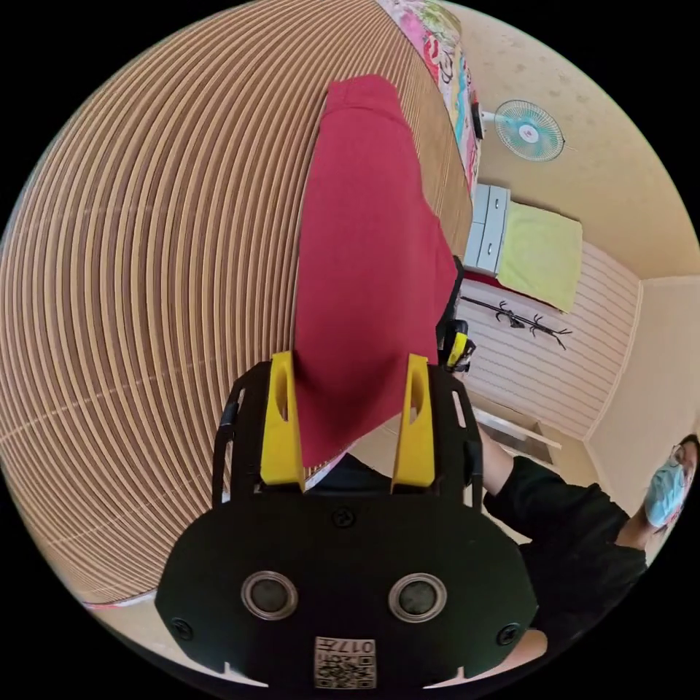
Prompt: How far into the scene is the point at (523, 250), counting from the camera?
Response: 50.9 in

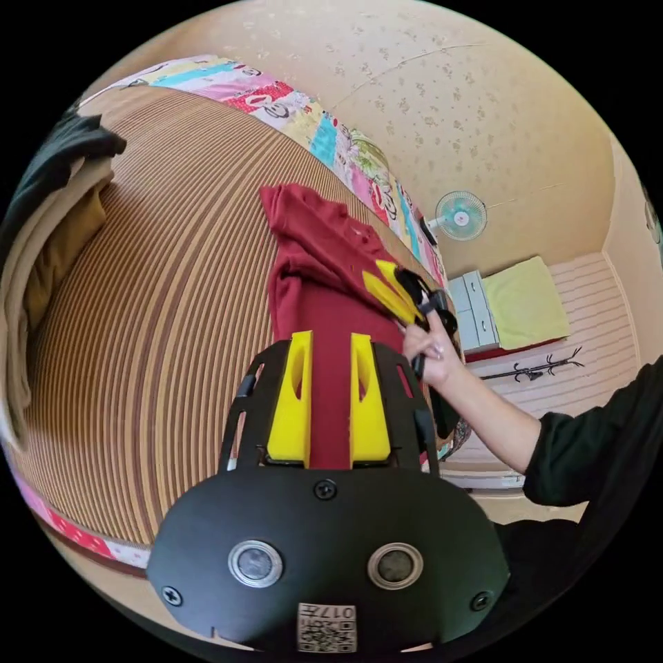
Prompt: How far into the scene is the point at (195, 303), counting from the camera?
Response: 6.6 in

